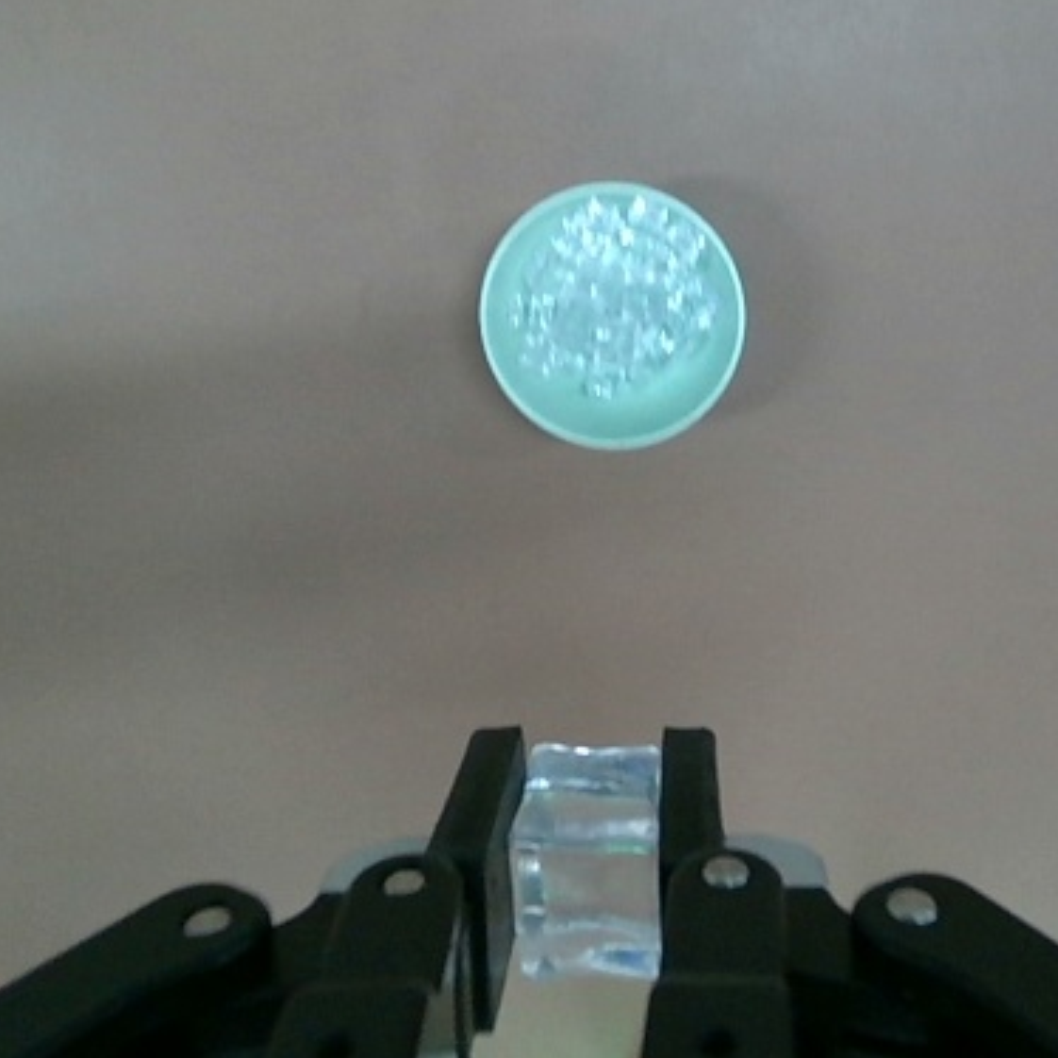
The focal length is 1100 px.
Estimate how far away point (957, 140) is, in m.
0.580
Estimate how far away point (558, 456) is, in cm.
62.6
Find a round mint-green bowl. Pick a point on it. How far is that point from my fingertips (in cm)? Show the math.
Where the fingertips would meet: pixel (590, 787), depth: about 16.4 cm
Round mint-green bowl: pixel (666, 405), depth: about 57.4 cm
Ahead = object depth - fingertip depth = 57.4 - 16.4 = 41.0 cm
Right of the fingertips: about 1.3 cm
Down from the fingertips: about -5.1 cm
Straight-line distance = sqrt(ahead^2 + right^2 + down^2) = sqrt(41.0^2 + 1.3^2 + (-5.1)^2) = 41.3 cm
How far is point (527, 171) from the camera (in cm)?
59.1
